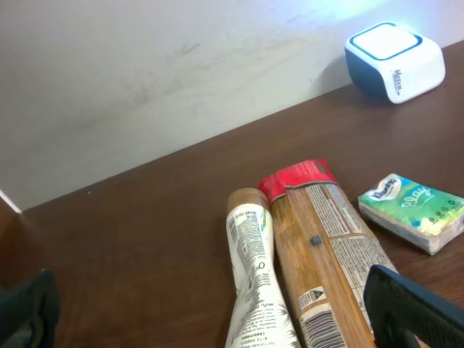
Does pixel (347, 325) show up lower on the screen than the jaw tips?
Yes.
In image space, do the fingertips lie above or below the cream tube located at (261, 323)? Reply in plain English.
The fingertips appear above the cream tube located at (261, 323) in the shot.
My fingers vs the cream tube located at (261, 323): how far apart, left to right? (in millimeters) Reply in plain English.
The lateral offset of the cream tube located at (261, 323) from the gripper fingertips is 33 mm right.
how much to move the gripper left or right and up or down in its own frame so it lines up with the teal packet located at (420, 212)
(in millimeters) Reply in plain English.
The alignment correction needed for the teal packet located at (420, 212) in the gripper frame is 168 mm right and 67 mm down.
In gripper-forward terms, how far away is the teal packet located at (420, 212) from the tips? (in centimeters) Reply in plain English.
Moving straight along its axis, the tool tip reaches the level of the teal packet located at (420, 212) after 14.4 cm.
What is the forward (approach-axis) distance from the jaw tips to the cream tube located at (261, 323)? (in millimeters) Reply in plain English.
The cream tube located at (261, 323) lies ahead of the gripper tips, along the gripper axis, by 78 mm.
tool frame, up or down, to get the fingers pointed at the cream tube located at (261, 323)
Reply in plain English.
For pointing at the cream tube located at (261, 323), the required vertical shift in the end effector's frame is down.
